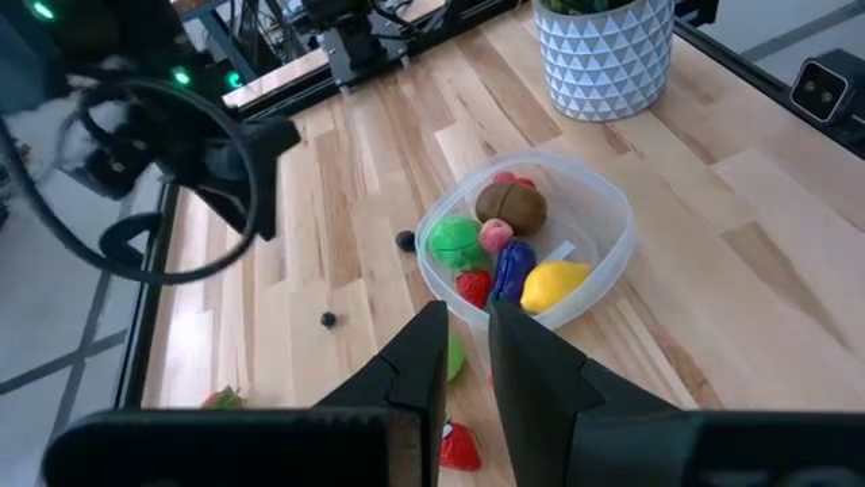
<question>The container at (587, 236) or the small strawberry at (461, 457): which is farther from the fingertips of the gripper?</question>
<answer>container</answer>
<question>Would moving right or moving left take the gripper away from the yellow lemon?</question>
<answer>left</answer>
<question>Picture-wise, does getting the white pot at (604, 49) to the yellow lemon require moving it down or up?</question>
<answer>down</answer>
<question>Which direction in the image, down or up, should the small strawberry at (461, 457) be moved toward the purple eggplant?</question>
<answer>up</answer>
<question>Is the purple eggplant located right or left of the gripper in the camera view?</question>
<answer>right</answer>
